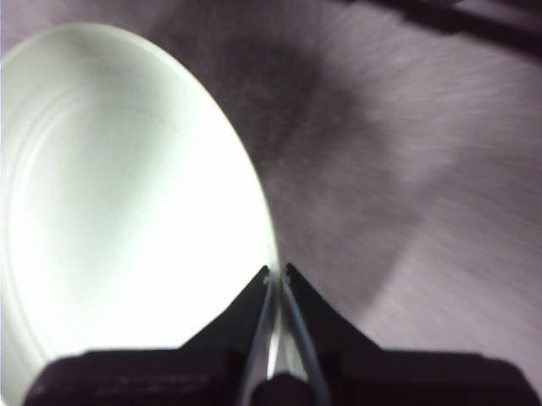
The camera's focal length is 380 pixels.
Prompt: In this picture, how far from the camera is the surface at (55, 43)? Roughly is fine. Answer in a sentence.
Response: The surface at (55, 43) appears at a camera distance of 0.16 m.

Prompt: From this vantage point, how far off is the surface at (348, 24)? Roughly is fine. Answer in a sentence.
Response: The distance from the camera to the surface at (348, 24) is 0.19 m.

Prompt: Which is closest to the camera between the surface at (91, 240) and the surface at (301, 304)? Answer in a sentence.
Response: Comparing how far the surface at (91, 240) and the surface at (301, 304) are from the camera, the nearer is the surface at (301, 304).

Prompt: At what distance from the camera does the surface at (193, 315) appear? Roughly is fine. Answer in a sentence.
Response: The estimated depth of the surface at (193, 315) from the camera is 0.18 m.

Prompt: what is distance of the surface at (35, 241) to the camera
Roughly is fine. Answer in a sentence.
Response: The z-distance from the camera to the surface at (35, 241) is 0.21 m.

